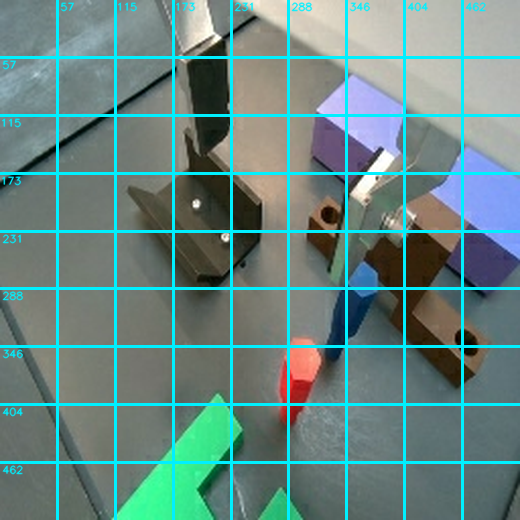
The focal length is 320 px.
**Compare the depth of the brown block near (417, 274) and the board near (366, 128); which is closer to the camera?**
brown block

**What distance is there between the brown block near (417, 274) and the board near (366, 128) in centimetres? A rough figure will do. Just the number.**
15

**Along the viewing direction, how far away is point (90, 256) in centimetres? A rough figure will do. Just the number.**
35

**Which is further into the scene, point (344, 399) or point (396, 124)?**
point (396, 124)

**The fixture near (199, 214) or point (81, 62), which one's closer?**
fixture near (199, 214)

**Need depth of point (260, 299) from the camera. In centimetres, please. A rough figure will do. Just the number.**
32

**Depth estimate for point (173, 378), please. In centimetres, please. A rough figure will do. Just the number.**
29

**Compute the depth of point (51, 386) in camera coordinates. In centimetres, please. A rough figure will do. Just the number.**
29

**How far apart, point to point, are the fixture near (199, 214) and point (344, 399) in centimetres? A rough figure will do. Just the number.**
21

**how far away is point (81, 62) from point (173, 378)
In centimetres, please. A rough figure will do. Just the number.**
35

